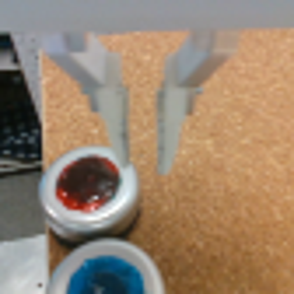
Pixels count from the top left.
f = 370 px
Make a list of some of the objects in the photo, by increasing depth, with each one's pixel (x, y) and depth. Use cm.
white jar with blue contents: [106, 264], 20.6 cm
silver jar with red contents: [85, 194], 23.5 cm
black keyboard: [19, 124], 176.9 cm

